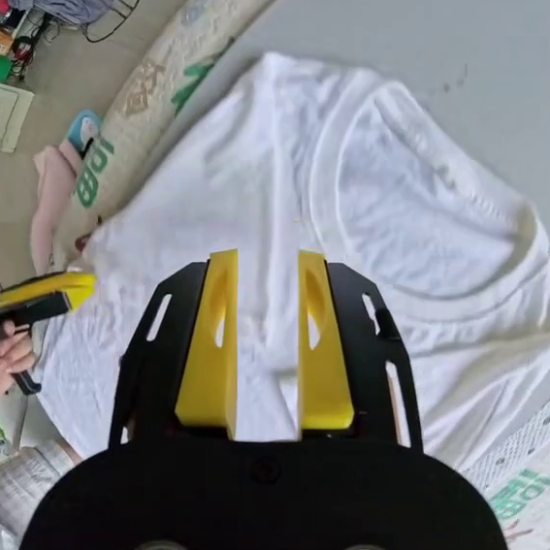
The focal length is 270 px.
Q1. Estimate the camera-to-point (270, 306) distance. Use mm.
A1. 233 mm.

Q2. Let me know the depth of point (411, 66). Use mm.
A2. 165 mm.

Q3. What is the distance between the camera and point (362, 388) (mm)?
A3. 66 mm.

